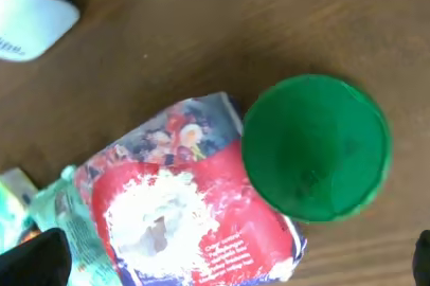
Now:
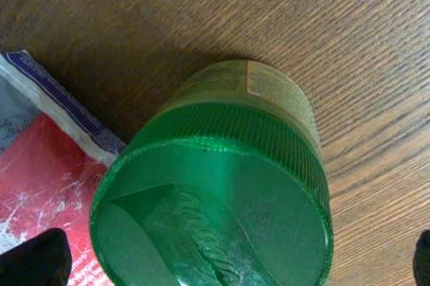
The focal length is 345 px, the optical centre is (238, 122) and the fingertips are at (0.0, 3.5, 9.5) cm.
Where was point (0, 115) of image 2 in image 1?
[223, 130]
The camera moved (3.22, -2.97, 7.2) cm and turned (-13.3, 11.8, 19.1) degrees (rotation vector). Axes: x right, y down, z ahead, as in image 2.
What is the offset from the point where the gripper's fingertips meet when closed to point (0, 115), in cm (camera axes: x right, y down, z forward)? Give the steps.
In image 1: (223, 130)
Lens distortion: small
With the camera's turn undone = (223, 130) rotated by (13.3, -11.8, -19.1) degrees = (140, 66)
Parallax in x = 140 − 0 = 140 px
Pixels from centre = 140 − 238 = -98 px
Depth = (focal length × move right − pixels from centre × move ahead) / parallax = (345 × 3.22 − (-98) × 7.2) / 140 = (1110.9 − (-705.6)) / 140 = 1816.5 / 140 = 13.0 cm
Right of the camera = (x − centre x) × depth / focal length = (0 − 238) × 13.0 / 345 = -9.0 cm
Down from the camera = (y − centre y) × depth / focal length = (115 − 122) × 13.0 / 345 = -0.3 cm
From the fingertips = (right, down, depth) − fingertips = (-9.0, -0.3, 13.0) − (0.0, 3.5, 9.5) = (-9.0, -3.8, 3.5) cm
Would the fingertips close on that exact spot? no
